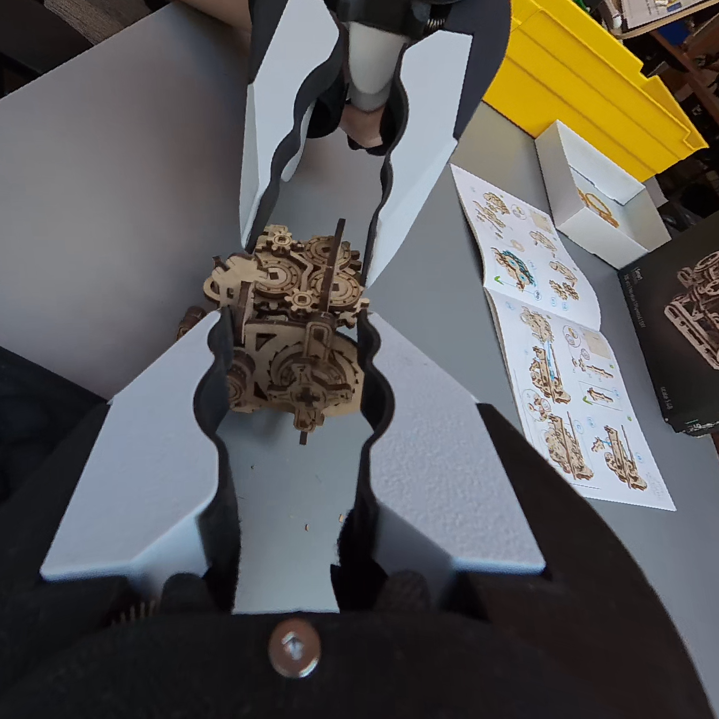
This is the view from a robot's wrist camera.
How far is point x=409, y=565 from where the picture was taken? Around 7.2cm.
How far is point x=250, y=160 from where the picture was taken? Around 16.4cm.
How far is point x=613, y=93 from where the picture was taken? Around 53.8cm.
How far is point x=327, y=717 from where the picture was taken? Around 4.6cm.
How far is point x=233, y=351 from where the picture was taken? Around 14.1cm.
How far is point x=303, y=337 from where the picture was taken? Around 14.4cm.
